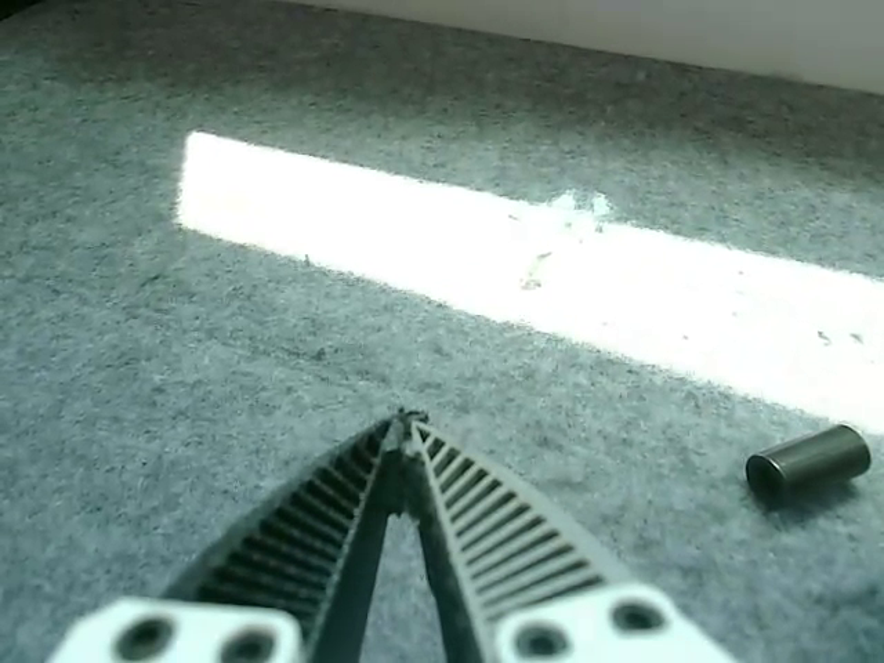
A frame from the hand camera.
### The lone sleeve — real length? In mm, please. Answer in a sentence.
It's about 39mm long.

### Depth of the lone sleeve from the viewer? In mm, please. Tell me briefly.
Roughly 199mm.

